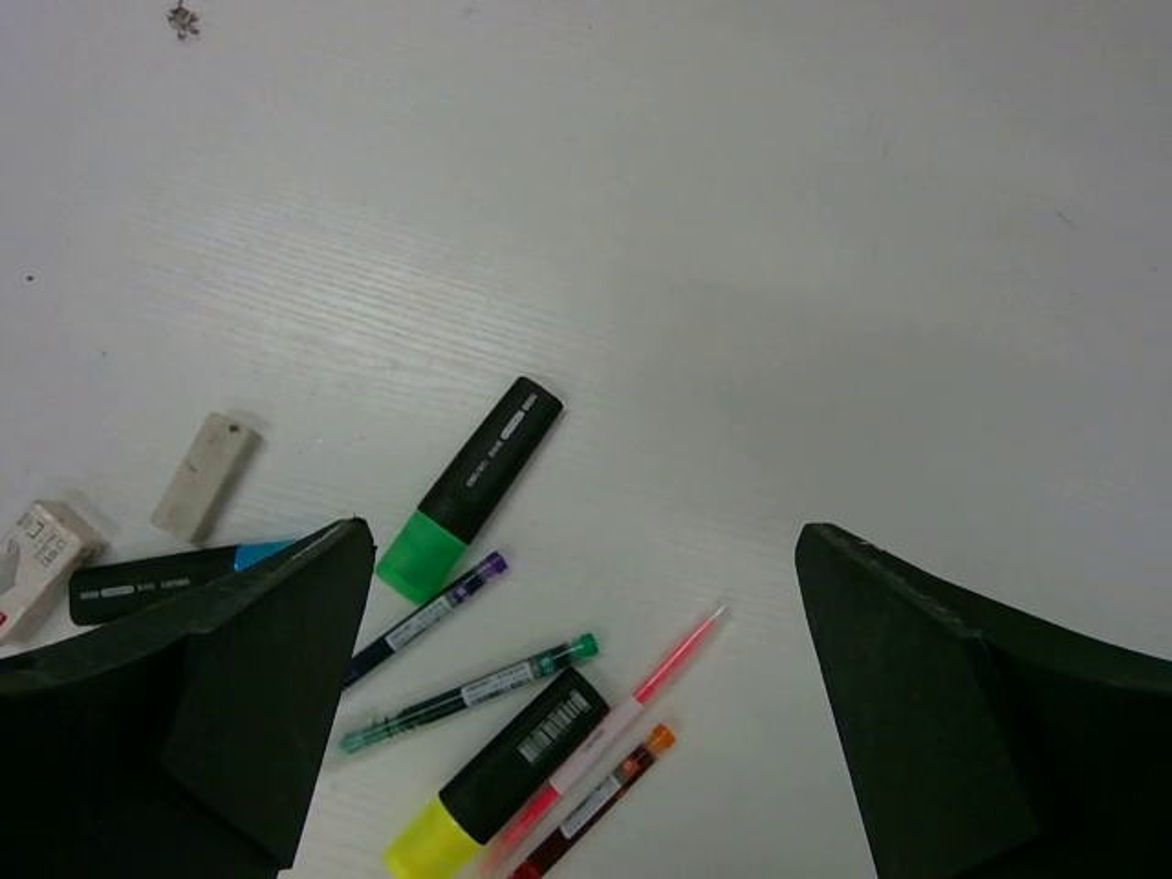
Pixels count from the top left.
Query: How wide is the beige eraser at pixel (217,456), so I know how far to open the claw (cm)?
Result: About 2.2 cm
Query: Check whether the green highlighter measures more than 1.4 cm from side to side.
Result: Yes
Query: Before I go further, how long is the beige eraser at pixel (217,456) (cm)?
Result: About 5.4 cm
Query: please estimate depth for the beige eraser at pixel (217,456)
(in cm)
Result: About 30.5 cm
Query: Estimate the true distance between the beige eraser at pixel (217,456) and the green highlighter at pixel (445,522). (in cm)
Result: About 10.3 cm
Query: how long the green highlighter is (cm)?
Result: About 10.2 cm
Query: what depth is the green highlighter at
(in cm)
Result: About 29.6 cm
